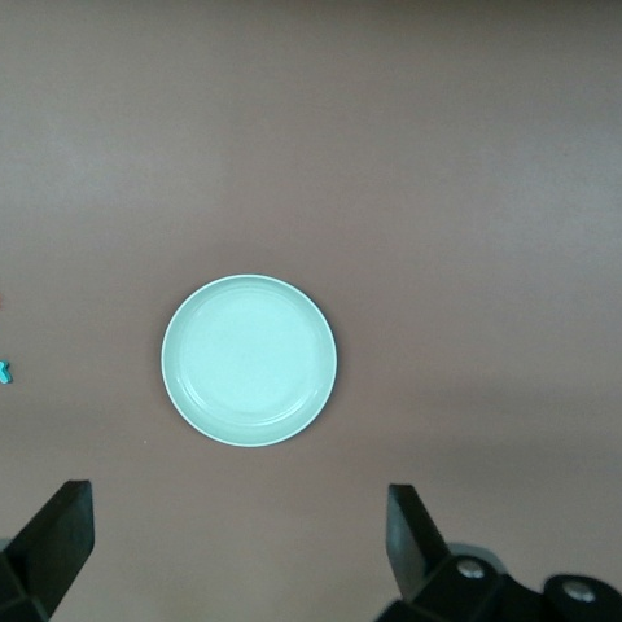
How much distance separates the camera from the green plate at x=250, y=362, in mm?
589 mm
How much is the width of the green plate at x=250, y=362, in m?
0.197 m
